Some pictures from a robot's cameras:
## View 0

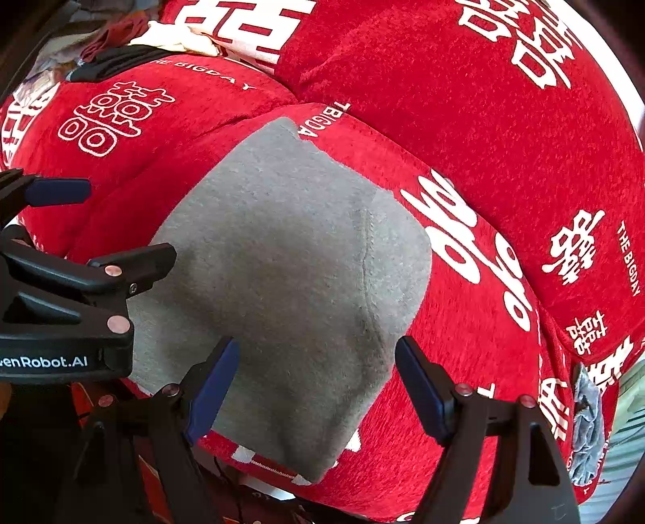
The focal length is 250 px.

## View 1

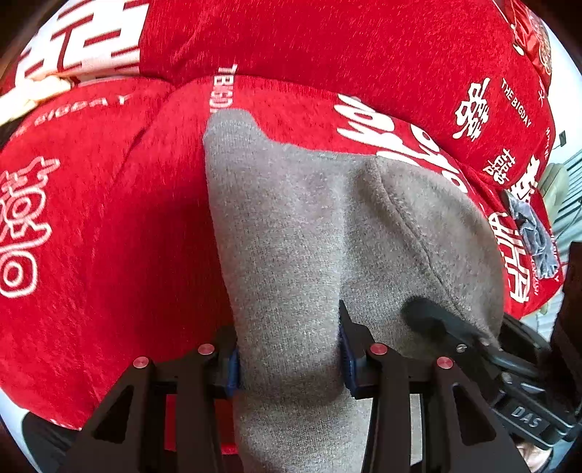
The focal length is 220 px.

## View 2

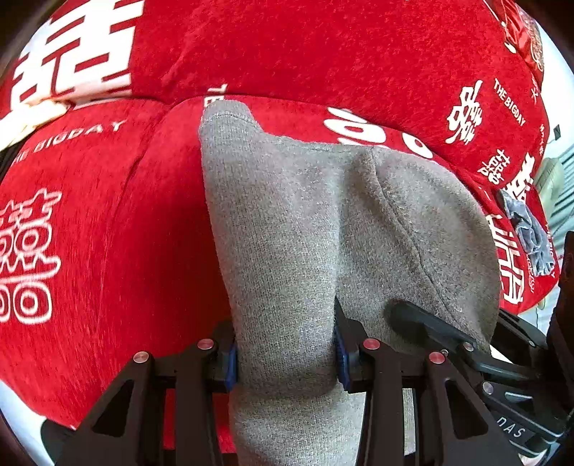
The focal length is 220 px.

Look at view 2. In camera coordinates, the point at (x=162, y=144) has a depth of 25.7cm.
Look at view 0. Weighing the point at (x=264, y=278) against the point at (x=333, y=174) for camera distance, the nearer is the point at (x=264, y=278).
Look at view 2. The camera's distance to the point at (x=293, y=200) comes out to 12.1cm.
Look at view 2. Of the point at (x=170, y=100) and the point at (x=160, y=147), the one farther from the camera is the point at (x=170, y=100).
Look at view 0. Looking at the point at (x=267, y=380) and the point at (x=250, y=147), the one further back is the point at (x=250, y=147).
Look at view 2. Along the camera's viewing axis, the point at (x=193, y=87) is 29.3cm out.
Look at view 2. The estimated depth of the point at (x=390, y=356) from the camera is 6.8cm.
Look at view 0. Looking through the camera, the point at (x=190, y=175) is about 23.8cm away.
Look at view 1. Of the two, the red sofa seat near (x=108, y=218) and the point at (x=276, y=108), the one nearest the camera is the red sofa seat near (x=108, y=218).
